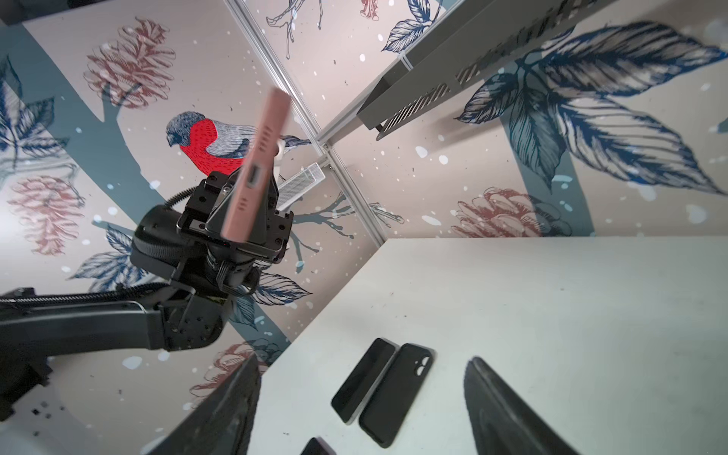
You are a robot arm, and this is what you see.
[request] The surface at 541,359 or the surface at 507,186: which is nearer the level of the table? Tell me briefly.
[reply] The one that's lower is the surface at 541,359.
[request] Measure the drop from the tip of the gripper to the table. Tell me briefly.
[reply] The tool tip's height over the table is 11.5 in.
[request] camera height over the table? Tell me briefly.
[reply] The camera is 14.1 in above the table.
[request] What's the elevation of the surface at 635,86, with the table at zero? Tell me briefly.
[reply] Measured up from the table, the surface at 635,86 is at 8.2 in.
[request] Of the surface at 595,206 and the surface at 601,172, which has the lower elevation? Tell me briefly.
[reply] The one that's lower is the surface at 595,206.
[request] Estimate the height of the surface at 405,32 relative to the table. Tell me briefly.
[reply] Relative to the table, the height of the surface at 405,32 is 17.9 in.
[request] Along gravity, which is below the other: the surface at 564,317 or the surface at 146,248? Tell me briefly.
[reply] The one that's lower is the surface at 564,317.
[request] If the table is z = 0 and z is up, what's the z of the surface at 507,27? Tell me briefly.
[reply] The surface at 507,27 is 14.0 in above the table.
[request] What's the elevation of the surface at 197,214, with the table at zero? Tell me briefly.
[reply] Measured up from the table, the surface at 197,214 is at 15.0 in.
